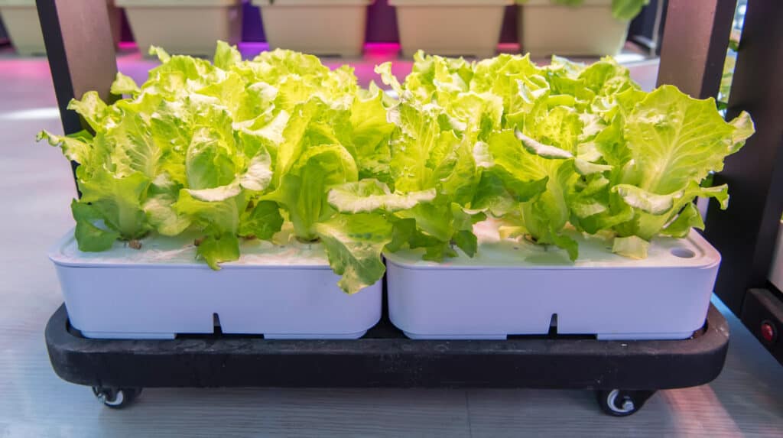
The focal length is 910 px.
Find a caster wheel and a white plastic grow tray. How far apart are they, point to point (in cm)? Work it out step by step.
Caster wheel: pixel (622, 401), depth ≈ 98.5 cm
White plastic grow tray: pixel (554, 291), depth ≈ 93.1 cm
Offset in the image plane ≈ 14.9 cm
Depth offset = 98.5 - 93.1 = 5.4 cm
Distance = √(offset in the image plane² + depth offset²) = √(14.9² + 5.4²) = 15.8 cm
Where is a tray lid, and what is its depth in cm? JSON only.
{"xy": [560, 258], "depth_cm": 93.9}
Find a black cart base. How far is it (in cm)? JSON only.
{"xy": [389, 362], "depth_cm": 93.8}
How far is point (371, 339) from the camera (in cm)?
95.4
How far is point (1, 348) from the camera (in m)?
1.132
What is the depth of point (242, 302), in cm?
93.7
